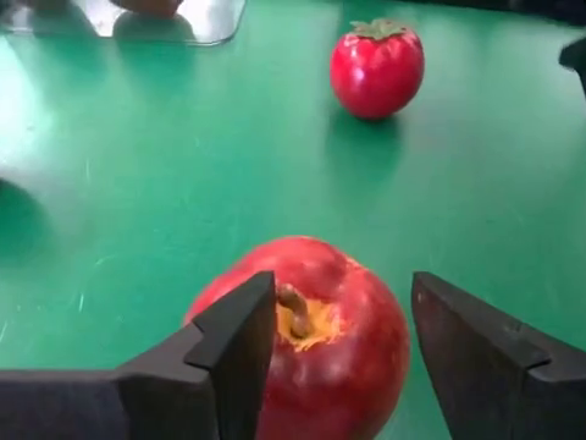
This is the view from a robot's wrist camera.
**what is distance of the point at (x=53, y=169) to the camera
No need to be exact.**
Maybe 273 mm.

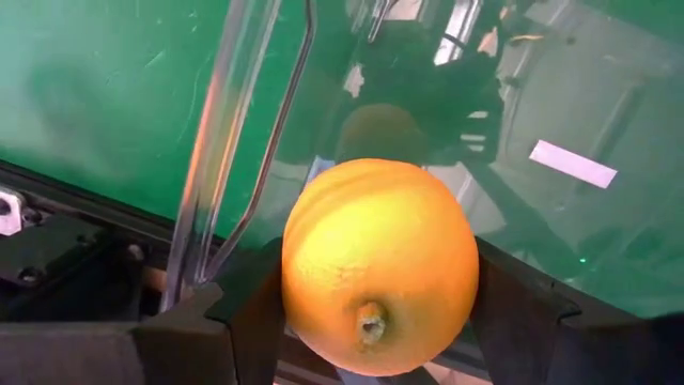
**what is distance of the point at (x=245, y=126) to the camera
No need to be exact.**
Maybe 162 mm.

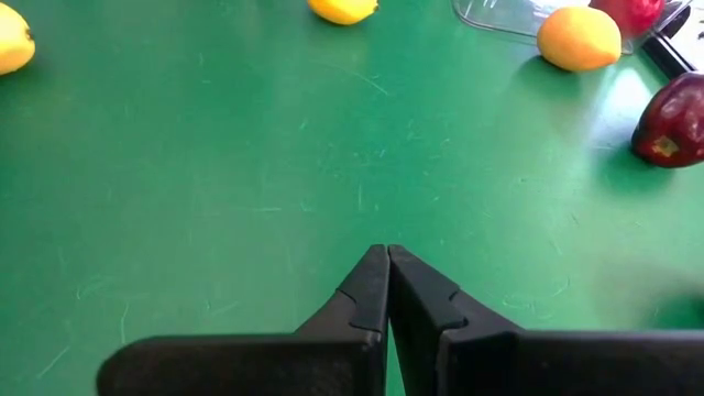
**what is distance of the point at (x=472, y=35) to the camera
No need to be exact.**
Maybe 385 mm.

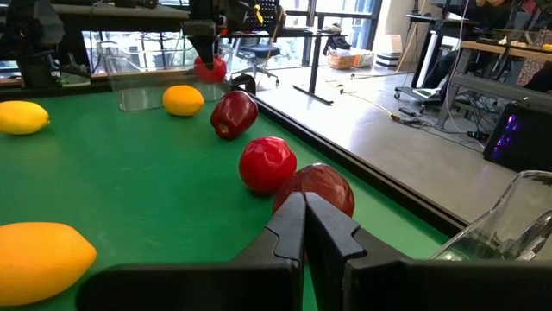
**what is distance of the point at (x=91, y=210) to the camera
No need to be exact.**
Maybe 297 mm.

